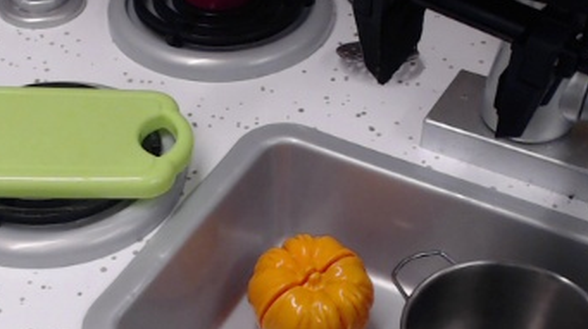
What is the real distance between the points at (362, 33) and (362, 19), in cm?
0.7
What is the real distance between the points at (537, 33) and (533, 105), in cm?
2.8
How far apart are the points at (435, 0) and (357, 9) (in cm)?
2.9
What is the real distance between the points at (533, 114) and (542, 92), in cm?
1.4
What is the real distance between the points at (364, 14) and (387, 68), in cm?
2.8
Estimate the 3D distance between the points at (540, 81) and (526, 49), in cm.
1.3
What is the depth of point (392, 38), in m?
0.394
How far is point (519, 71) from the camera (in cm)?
35.4
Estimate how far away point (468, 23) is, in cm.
36.7
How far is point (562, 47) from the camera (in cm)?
34.5
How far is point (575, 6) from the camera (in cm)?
33.1
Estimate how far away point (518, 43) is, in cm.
34.7
